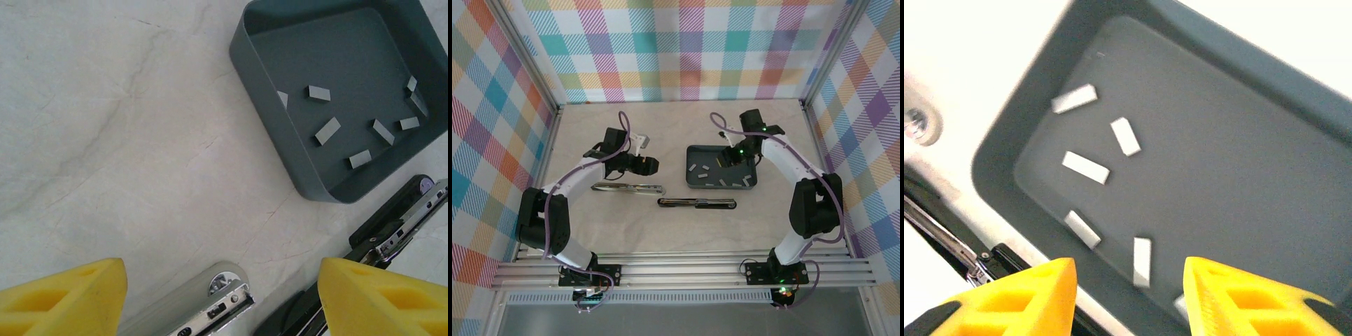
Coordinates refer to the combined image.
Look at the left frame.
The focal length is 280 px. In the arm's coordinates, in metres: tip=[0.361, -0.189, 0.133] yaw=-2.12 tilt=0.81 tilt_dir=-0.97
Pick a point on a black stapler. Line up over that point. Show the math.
Black stapler: at (396, 227)
Spot straight below the gripper: (158, 258)
Error right in the image ≈ 0.216 m
Error up in the image ≈ 0.024 m
Image right, in the arm's axes = (cos(yaw), sin(yaw)) = (cos(-2.12), sin(-2.12)) = (-0.522, -0.853)
Image up, in the arm's axes = (-sin(yaw), cos(yaw)) = (0.853, -0.522)
Move = error right × image right + error up × image up = 0.216 × (-0.522, -0.853) + 0.024 × (0.853, -0.522) = (-0.092, -0.197) m
Target = tip + move = (0.361, -0.189) + (-0.092, -0.197) = (0.269, -0.386) m
Length of the move = √((-0.092)² + (-0.197)²) = 0.217 m
Lined up before moving (within 0.02 m)? 0.217 ≥ 0.02, so no
